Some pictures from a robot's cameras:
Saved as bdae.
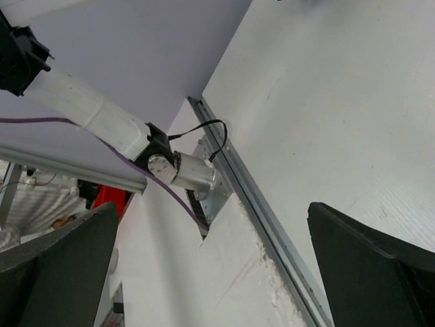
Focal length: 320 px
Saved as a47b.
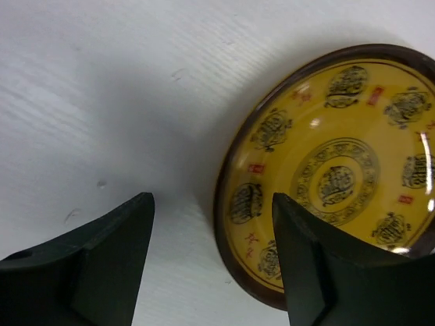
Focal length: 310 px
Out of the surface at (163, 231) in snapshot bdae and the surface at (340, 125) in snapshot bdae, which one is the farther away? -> I'd go with the surface at (163, 231) in snapshot bdae.
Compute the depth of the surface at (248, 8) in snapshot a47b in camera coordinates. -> 13.4 cm from the camera.
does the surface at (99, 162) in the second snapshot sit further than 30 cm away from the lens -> Nope
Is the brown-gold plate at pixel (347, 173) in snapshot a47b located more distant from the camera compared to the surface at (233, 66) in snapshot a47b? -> Yep
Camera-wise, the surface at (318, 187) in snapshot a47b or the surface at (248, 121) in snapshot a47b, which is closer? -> The surface at (248, 121) in snapshot a47b, it seems.
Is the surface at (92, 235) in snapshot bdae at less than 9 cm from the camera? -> Nope
